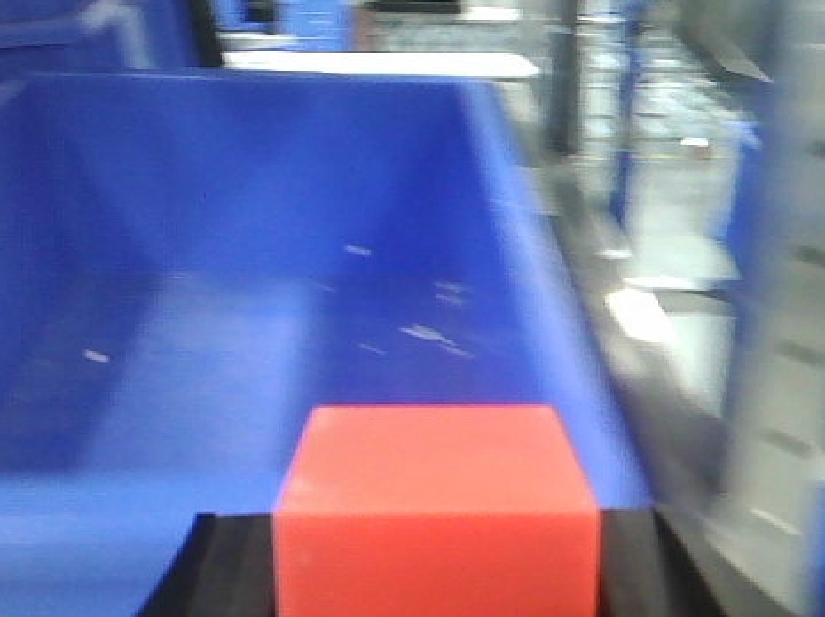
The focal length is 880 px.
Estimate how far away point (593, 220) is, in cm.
84.4
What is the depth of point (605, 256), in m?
0.788
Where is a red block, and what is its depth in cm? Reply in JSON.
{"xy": [439, 527], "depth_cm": 8.9}
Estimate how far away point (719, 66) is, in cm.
74.7
